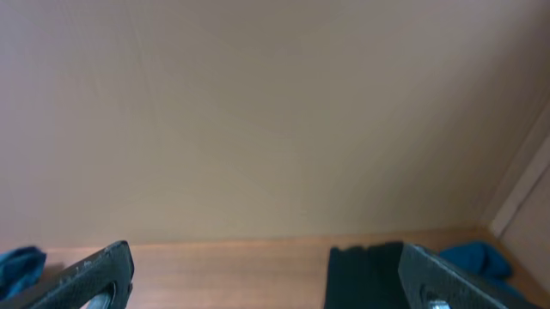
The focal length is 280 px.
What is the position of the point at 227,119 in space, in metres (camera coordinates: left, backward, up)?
(0.086, -0.534, 0.065)

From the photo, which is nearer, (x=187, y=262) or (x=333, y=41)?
(x=333, y=41)

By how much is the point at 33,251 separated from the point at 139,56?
54.8 cm

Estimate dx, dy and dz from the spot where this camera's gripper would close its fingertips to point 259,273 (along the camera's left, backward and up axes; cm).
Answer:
(3.0, -53.8, -23.8)

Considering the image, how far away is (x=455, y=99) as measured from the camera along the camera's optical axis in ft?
1.673

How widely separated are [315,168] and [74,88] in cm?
48.6

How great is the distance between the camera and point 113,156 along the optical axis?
581mm

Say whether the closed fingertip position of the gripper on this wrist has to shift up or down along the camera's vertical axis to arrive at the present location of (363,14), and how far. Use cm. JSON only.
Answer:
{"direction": "up", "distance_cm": 25.1}

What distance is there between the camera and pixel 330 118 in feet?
1.749

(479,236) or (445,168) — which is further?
(479,236)

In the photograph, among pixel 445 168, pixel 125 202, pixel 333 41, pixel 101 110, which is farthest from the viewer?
pixel 125 202

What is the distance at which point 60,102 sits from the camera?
1.688 ft

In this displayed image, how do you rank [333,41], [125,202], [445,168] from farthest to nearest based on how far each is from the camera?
1. [125,202]
2. [445,168]
3. [333,41]

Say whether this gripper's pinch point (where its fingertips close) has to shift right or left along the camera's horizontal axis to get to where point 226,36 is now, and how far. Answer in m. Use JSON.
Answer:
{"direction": "left", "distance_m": 0.074}

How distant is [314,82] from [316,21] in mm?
100

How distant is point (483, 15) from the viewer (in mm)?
431

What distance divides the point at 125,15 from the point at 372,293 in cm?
67.3

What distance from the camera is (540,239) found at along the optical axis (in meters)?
0.571

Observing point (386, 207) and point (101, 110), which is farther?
point (386, 207)

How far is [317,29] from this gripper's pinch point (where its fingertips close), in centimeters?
42.5

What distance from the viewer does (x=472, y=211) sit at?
2.179ft

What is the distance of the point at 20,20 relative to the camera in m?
0.434

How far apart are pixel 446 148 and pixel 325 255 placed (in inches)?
13.99

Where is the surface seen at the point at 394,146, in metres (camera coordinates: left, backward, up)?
(-0.248, -0.566, 0.015)

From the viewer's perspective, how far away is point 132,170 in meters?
0.600

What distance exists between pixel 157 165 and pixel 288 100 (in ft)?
1.017

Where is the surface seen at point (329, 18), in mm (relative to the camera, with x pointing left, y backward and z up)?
(-89, -434, 212)
